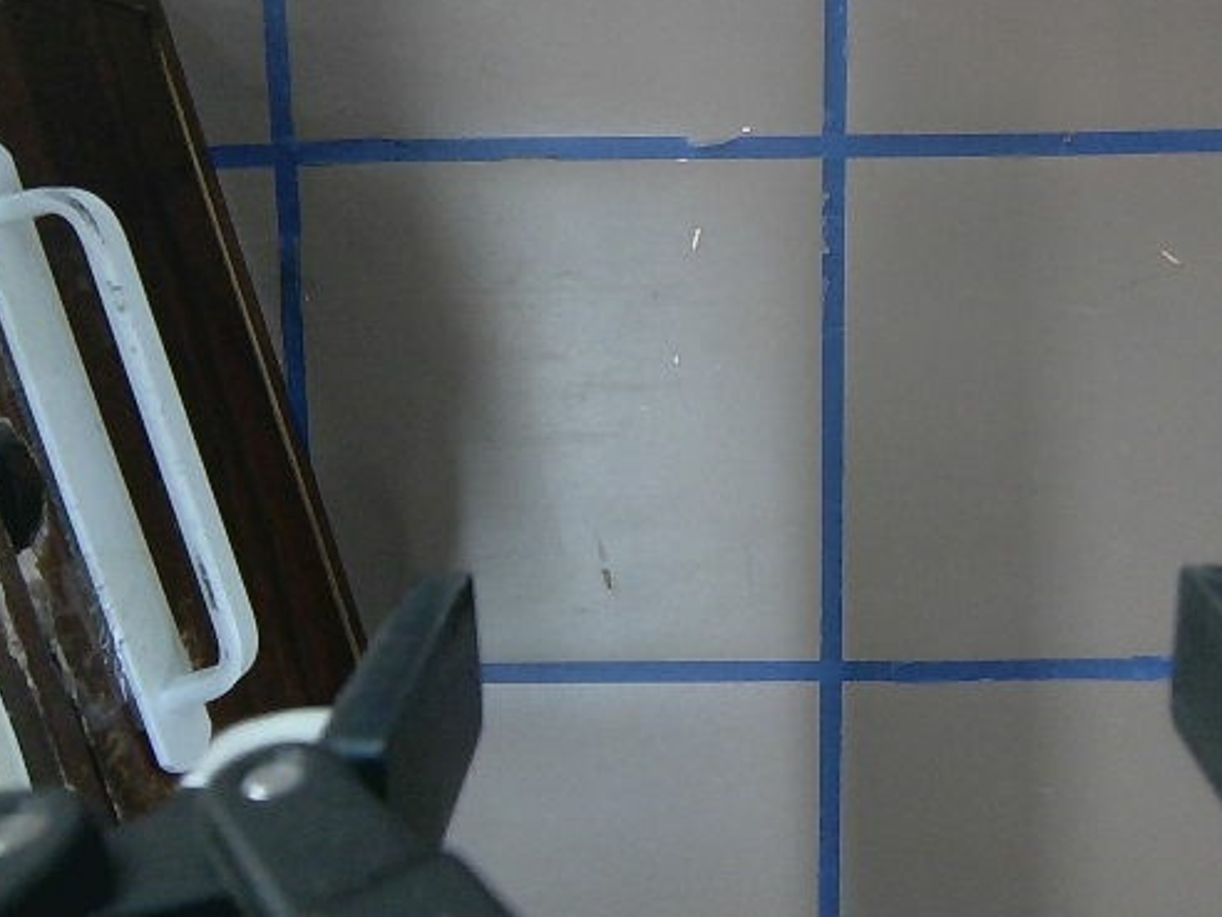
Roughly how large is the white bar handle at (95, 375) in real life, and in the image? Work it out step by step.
Physical size ≈ 16.2 cm
Edge pixels: (31, 189), (208, 699)
Apparent size = √((208 - 31)² + (699 - 189)²) = 540 px
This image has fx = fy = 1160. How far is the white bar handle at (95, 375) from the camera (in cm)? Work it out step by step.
Depth = focal length × physical size / apparent size = 1160 × 16.2 / 540 = 34.8 cm
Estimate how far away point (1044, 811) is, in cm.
53.5
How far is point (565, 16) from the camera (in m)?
0.488
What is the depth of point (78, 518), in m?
0.341
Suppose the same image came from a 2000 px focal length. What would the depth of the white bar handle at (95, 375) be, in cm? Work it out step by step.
Depth = focal length × physical size / apparent size = 2000 × 16.2 / 540 = 60.0 cm
